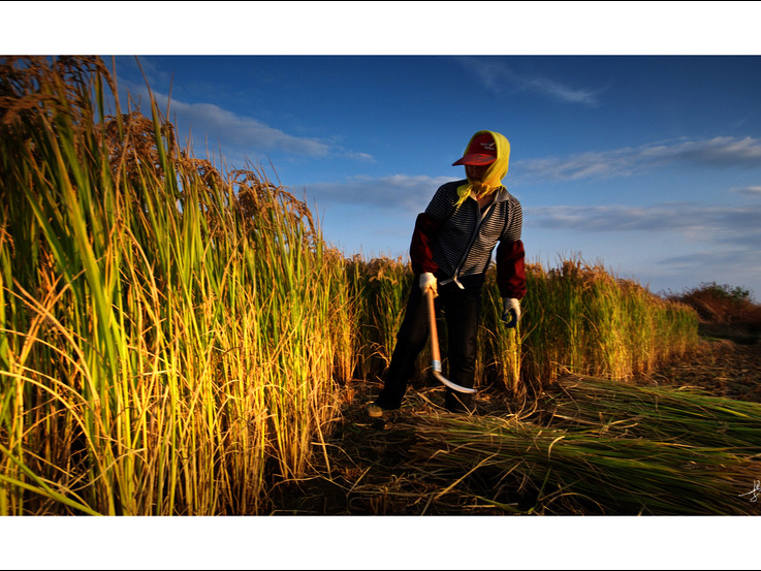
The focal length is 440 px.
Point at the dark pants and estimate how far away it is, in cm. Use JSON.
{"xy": [419, 334], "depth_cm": 248.0}
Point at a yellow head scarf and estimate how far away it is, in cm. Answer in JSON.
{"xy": [492, 171], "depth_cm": 232.2}
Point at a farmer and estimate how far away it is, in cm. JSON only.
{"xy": [461, 270], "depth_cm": 243.0}
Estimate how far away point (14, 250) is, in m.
1.317
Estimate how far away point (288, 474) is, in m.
1.908
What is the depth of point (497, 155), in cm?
228.6
